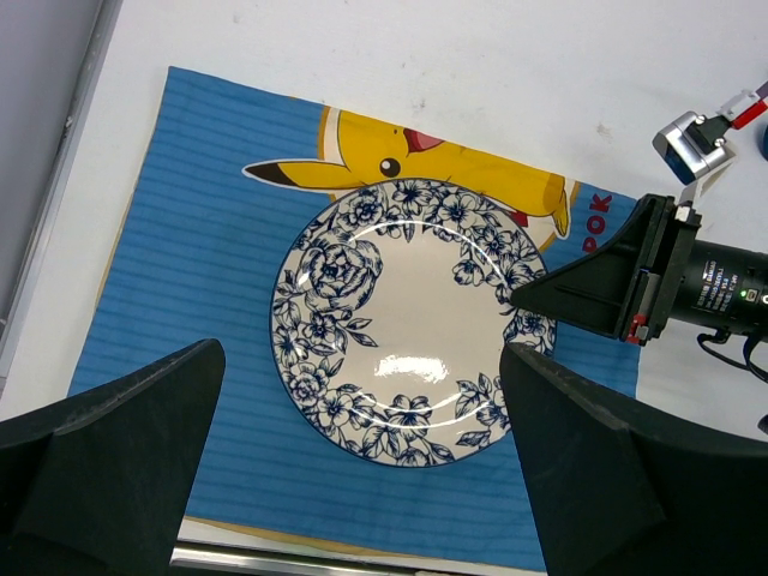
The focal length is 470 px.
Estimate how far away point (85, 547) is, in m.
0.081
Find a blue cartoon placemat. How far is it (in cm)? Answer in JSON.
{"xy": [211, 228], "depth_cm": 39.6}
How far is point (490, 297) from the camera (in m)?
0.364
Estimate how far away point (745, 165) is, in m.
0.499
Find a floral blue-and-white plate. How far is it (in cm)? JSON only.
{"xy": [393, 317], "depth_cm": 36.1}
